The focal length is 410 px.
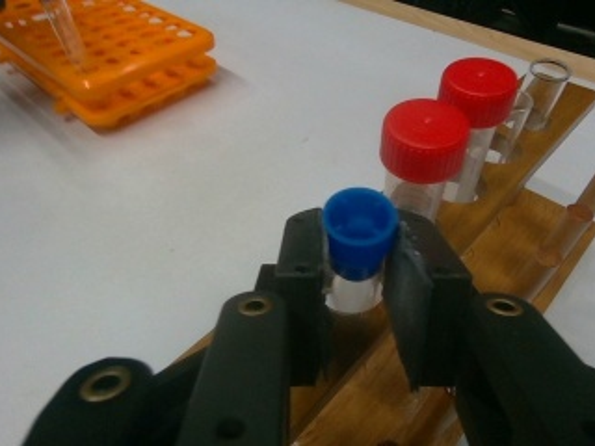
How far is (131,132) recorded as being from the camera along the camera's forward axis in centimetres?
33.1

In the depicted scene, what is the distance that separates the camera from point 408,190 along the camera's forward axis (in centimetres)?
8.5

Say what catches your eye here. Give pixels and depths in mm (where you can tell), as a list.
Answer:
- blue-capped clear tube (359, 238)
- wooden rack (517, 223): 223 mm

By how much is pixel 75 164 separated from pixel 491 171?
0.286m

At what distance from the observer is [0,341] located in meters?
0.210

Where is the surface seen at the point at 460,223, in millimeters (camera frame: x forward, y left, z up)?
(134, -55, 0)

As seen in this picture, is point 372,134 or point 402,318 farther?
point 372,134

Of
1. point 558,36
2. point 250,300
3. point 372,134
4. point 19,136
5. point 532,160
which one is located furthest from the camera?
point 558,36

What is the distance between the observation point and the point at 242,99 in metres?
0.359

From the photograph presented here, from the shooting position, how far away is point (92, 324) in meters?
0.213

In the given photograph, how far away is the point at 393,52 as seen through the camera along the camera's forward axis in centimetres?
40.7

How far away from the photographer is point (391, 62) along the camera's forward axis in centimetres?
39.3

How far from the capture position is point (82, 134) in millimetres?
332

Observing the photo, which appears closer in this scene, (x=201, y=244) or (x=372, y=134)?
(x=201, y=244)

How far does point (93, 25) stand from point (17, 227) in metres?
0.210

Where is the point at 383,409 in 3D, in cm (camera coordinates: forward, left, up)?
(16.1, -3.5, -7.6)

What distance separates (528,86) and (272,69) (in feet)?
0.921

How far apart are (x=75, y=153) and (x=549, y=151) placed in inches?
12.41
